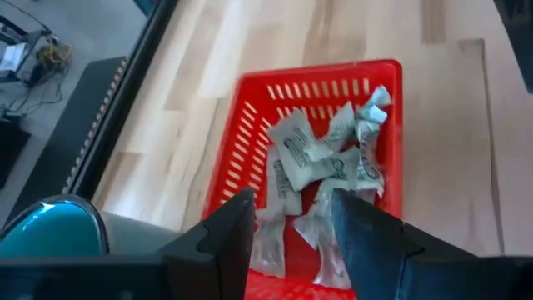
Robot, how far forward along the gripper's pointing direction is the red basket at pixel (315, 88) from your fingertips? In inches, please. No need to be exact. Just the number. 4
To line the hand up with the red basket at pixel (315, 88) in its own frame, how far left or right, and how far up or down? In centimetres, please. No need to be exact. right 2, up 3
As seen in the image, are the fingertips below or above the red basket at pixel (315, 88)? below
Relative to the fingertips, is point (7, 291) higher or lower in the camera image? lower
